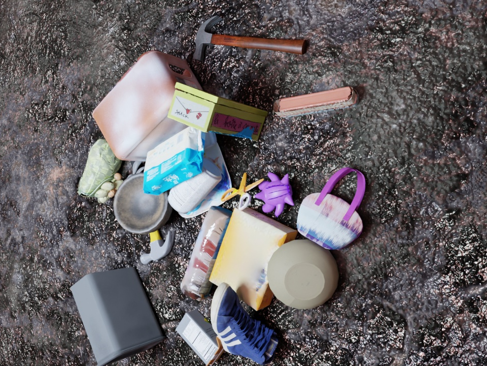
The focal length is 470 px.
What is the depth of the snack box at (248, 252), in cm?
107.6
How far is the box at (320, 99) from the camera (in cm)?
100.9
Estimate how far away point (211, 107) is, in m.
1.009
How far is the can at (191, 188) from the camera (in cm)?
115.2
